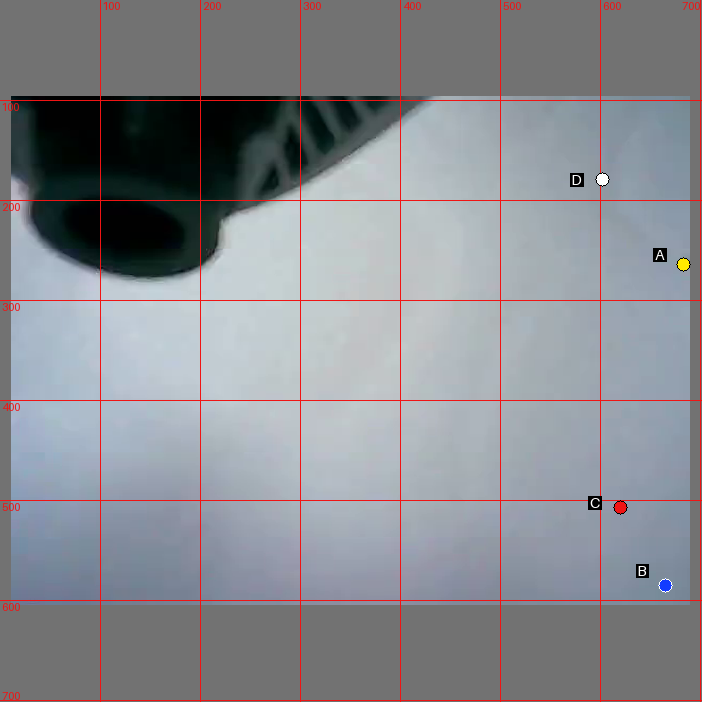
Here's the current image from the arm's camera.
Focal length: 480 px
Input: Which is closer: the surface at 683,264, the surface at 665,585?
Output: The surface at 683,264
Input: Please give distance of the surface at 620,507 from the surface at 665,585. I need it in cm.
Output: Around 5.8 cm
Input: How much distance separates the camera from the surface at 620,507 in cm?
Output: Around 22.6 cm
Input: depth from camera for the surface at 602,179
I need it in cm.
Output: Around 17.7 cm
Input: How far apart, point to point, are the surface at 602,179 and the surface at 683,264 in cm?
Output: Around 4.8 cm
